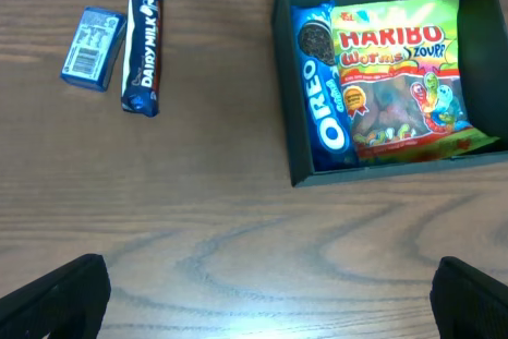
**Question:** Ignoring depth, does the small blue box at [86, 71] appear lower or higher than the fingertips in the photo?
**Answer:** higher

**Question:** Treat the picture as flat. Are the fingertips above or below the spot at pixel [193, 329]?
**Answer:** above

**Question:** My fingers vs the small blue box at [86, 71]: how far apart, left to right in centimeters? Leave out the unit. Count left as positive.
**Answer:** +17.0

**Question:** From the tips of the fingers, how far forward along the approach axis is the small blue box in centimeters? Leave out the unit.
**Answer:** 25.9

